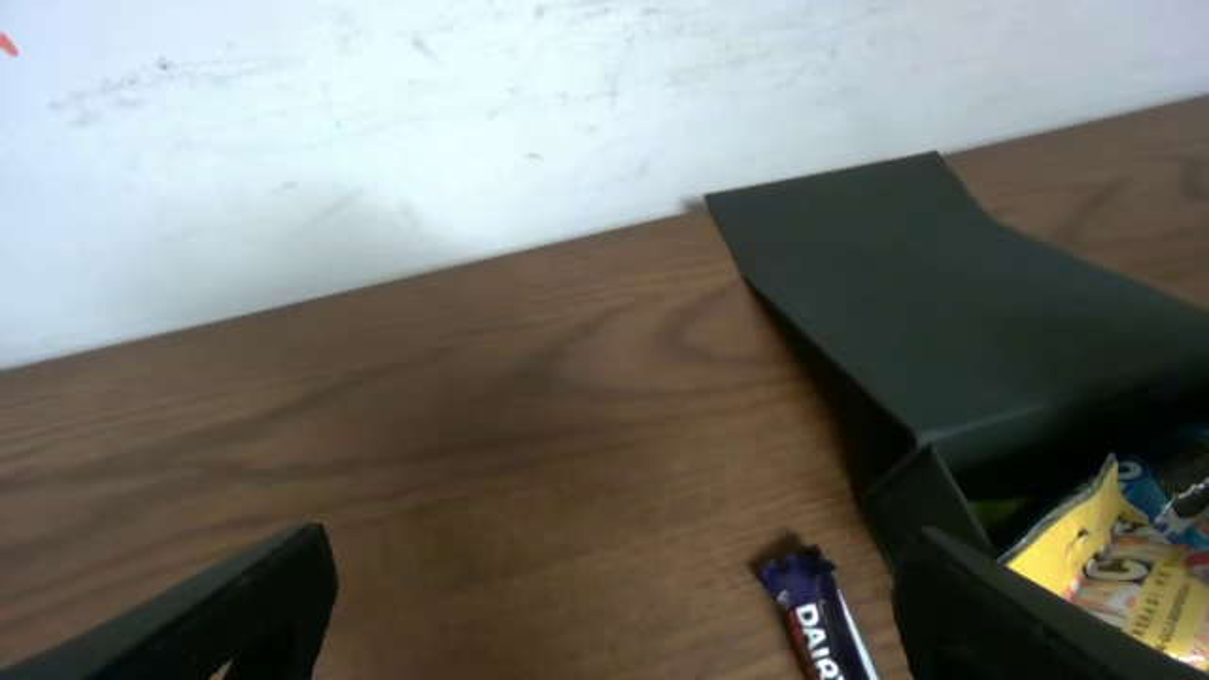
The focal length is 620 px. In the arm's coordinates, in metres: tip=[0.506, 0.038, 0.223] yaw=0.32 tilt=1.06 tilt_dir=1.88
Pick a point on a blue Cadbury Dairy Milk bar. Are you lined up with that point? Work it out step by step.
Blue Cadbury Dairy Milk bar: at (796, 575)
Where the gripper would land, going straight down: below the image
Error right in the image: about 0.095 m
Error up in the image: about 0.049 m
Image right, in the arm's axes = (cos(yaw), sin(yaw)) = (cos(0.32), sin(0.32)) = (0.949, 0.315)
Image up, in the arm's axes = (-sin(yaw), cos(yaw)) = (-0.315, 0.949)
Move = error right * image right + error up * image up = 0.095 * (0.949, 0.315) + 0.049 * (-0.315, 0.949) = (0.075, 0.076) m
New position = tip + move = (0.506, 0.038) + (0.075, 0.076) = (0.581, 0.114) m
Distance to move = sqrt(0.075^2 + 0.076^2) = 0.107 m
Lined up (within 0.02 m)? 0.107 >= 0.02, so no
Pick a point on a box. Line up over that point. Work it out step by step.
Box: at (1002, 359)
Where the gripper would land, going straight down: below the image
Error right in the image: about 0.205 m
Error up in the image: about 0.145 m
Image right, in the arm's axes = (cos(yaw), sin(yaw)) = (cos(0.32), sin(0.32)) = (0.949, 0.315)
Image up, in the arm's axes = (-sin(yaw), cos(yaw)) = (-0.315, 0.949)
Move = error right * image right + error up * image up = 0.205 * (0.949, 0.315) + 0.145 * (-0.315, 0.949) = (0.149, 0.202) m
New position = tip + move = (0.506, 0.038) + (0.149, 0.202) = (0.655, 0.240) m
Distance to move = sqrt(0.149^2 + 0.202^2) = 0.251 m
Already lined up (within 0.02 m)? 0.251 >= 0.02, so no
